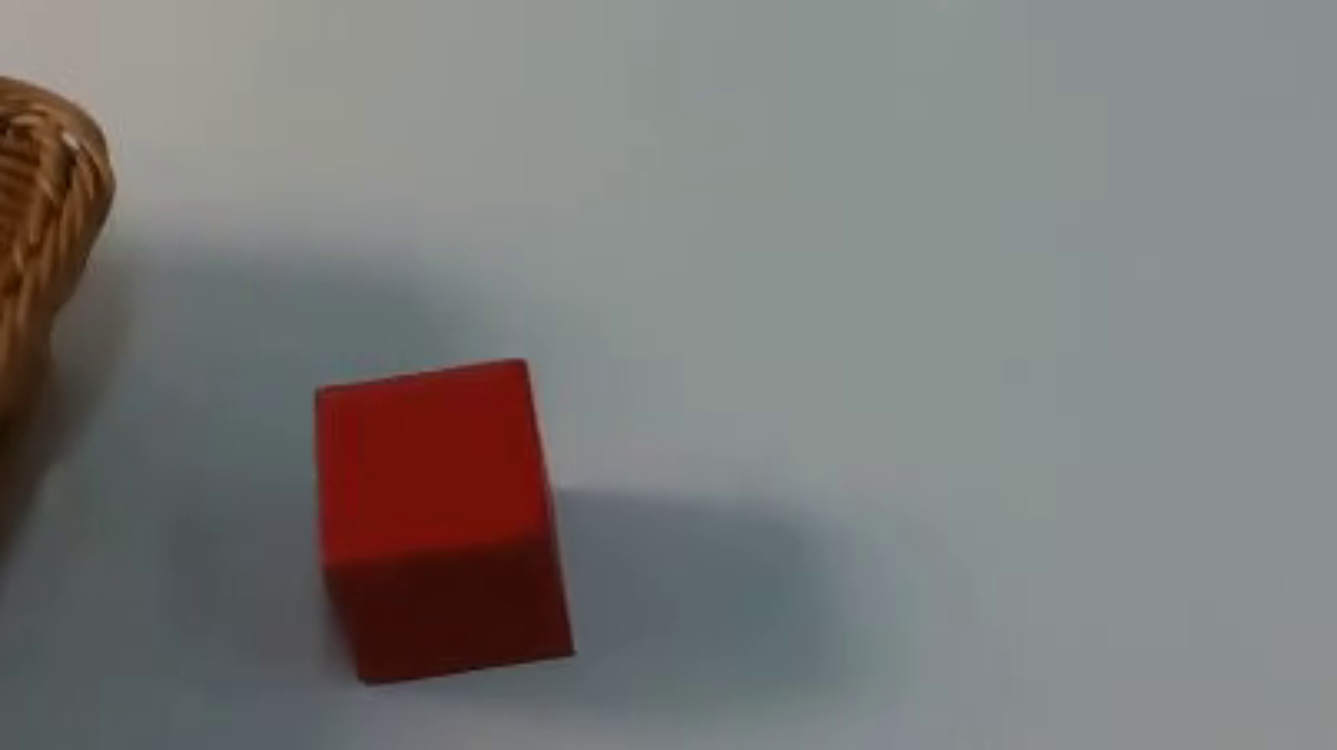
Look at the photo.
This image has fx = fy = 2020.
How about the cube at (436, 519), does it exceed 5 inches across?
no

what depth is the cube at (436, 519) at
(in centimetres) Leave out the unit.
42.3

